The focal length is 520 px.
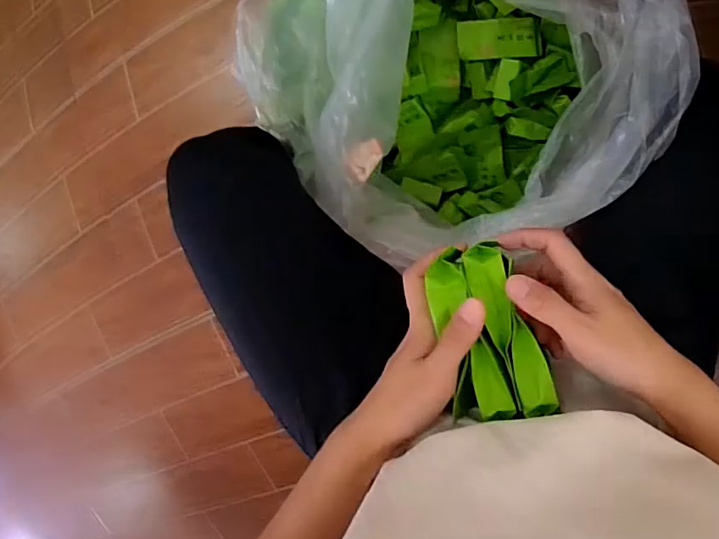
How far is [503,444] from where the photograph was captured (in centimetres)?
28.0

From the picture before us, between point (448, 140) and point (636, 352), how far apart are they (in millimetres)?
445

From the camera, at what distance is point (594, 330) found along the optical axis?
0.281 m

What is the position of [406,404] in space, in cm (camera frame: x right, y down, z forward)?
(2.8, 8.3, 31.6)

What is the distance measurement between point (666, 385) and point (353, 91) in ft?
1.267

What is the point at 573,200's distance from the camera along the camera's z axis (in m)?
0.450

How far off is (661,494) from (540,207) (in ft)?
0.993

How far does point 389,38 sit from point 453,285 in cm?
31.3

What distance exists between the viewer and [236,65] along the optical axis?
0.575m

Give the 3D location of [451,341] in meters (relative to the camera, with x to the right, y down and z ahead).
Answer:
(0.056, 0.044, 0.313)

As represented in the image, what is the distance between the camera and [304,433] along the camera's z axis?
0.459m

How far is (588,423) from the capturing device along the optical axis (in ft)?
0.905

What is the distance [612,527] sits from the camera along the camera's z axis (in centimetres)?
20.9

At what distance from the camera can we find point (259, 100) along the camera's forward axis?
0.587m

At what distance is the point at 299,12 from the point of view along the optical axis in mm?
577

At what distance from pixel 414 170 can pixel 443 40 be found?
179 millimetres

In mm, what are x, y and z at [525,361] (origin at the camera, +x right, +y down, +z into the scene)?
(104, 58, 313)
